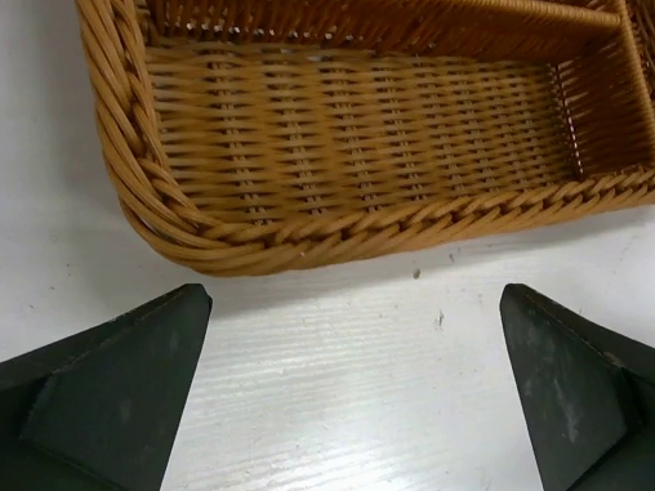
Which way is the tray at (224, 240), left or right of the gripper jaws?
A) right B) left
B)
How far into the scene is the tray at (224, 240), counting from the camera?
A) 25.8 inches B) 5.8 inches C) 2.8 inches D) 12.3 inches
B)
